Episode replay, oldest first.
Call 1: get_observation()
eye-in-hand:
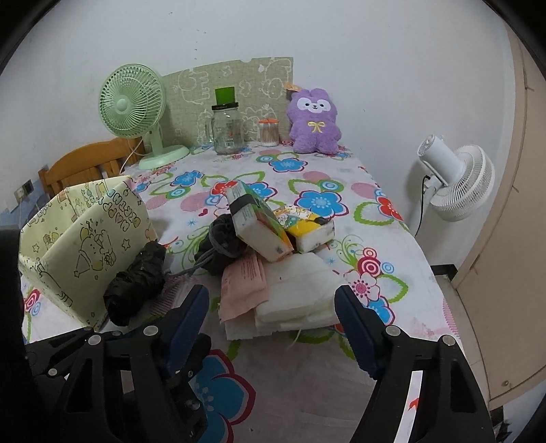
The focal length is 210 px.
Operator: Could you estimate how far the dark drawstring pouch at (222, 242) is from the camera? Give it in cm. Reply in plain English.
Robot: Maybe 18.5 cm.
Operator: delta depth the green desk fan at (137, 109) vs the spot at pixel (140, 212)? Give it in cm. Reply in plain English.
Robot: Close to 15.9 cm.
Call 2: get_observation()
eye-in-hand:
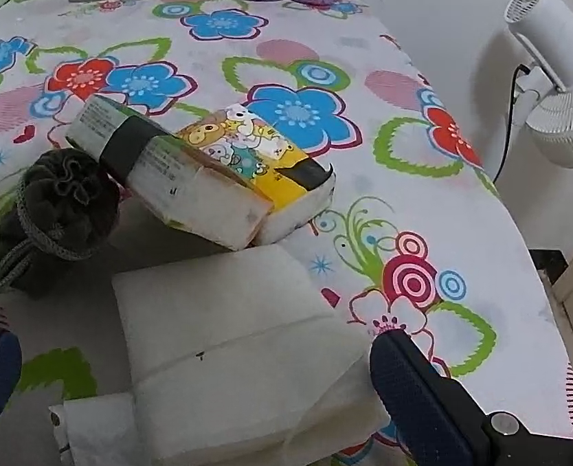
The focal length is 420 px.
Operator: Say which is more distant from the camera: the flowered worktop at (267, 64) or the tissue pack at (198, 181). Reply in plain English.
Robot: The flowered worktop is farther.
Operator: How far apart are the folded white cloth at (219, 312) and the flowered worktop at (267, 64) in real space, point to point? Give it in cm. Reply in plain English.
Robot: Around 24.3 cm, point to point.
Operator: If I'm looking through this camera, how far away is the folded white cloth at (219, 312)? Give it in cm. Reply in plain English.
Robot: Around 13.1 cm.
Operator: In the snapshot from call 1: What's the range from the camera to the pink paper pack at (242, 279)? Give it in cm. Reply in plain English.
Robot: Roughly 16.3 cm from the viewpoint.
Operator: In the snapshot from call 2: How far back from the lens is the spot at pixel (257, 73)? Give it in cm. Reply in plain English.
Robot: Looks like 30.4 cm.
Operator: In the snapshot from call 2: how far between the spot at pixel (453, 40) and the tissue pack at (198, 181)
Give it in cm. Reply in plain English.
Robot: About 69.1 cm.
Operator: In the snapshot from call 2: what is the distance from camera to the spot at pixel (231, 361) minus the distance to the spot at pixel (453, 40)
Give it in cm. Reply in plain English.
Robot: Roughly -53.4 cm.
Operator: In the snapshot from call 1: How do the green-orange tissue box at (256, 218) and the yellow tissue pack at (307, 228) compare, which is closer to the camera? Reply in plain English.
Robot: the green-orange tissue box
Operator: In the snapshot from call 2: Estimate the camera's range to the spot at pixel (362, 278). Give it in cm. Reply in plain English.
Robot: About 18.7 cm from the camera.
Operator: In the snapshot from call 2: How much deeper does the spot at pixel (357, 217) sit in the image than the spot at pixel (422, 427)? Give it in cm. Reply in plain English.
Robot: Around 12.6 cm deeper.
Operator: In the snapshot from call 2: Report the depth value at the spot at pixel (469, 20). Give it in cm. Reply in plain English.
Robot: Somewhere near 62.0 cm.
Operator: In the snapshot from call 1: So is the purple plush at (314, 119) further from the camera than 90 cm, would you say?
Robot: no
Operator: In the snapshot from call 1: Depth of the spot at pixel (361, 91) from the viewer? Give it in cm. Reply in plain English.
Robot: Estimated at 50.4 cm.
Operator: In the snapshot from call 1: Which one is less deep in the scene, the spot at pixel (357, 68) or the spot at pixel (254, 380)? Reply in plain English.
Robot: The spot at pixel (254, 380) is in front.
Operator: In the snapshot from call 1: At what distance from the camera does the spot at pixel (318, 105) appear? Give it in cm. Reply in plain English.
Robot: The camera is 47.8 cm from the spot at pixel (318, 105).
